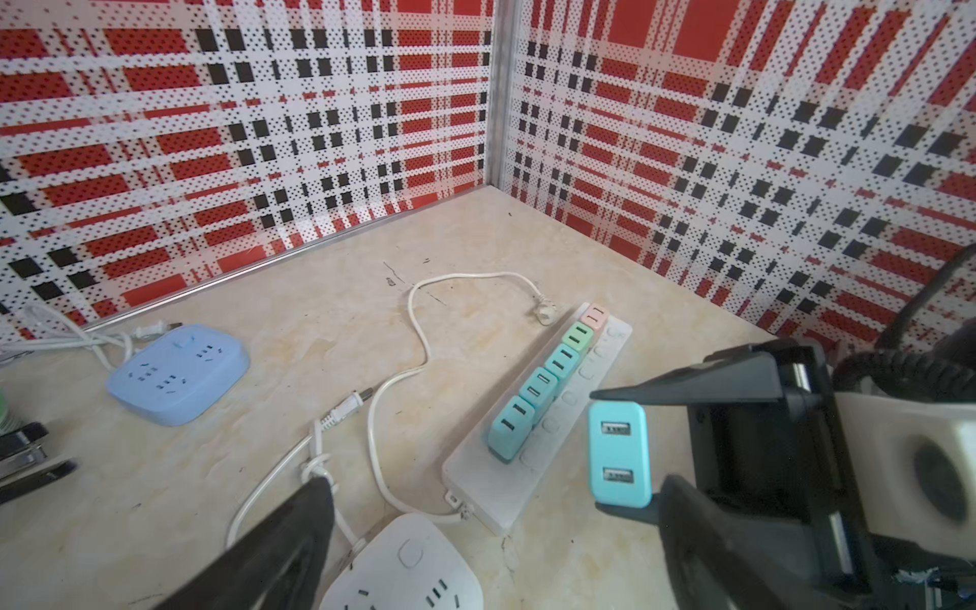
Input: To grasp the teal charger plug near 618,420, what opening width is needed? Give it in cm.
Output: Best guess: 2.5 cm.
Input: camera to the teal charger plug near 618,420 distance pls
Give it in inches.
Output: Roughly 6.1 in.
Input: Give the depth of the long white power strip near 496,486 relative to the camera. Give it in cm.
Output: That's 30.8 cm.
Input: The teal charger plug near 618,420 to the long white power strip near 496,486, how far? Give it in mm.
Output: Close to 194 mm.
